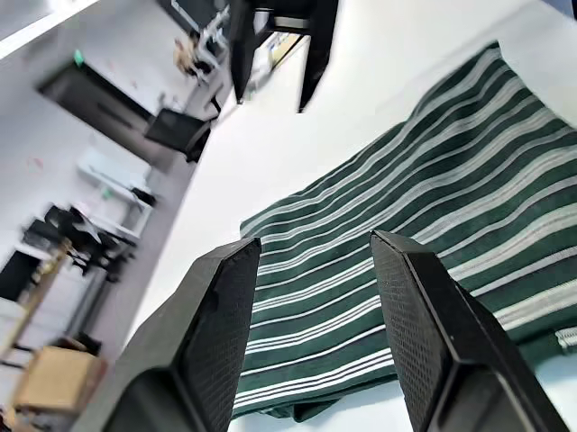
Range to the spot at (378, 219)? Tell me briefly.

The spot at (378, 219) sits 26.1 cm from the camera.

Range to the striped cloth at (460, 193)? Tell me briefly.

The striped cloth at (460, 193) sits 22.0 cm from the camera.

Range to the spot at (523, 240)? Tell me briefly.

The spot at (523, 240) sits 17.1 cm from the camera.

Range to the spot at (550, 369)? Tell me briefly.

The spot at (550, 369) sits 14.0 cm from the camera.

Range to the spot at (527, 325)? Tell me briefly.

The spot at (527, 325) sits 14.8 cm from the camera.

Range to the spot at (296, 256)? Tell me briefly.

The spot at (296, 256) sits 30.5 cm from the camera.

